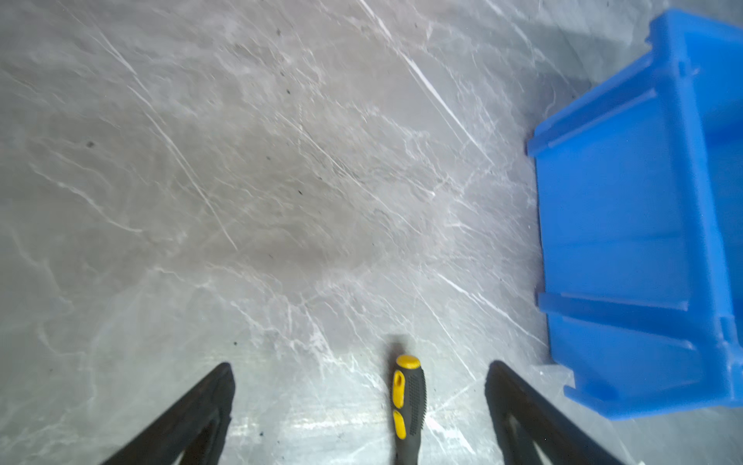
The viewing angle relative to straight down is 14°.
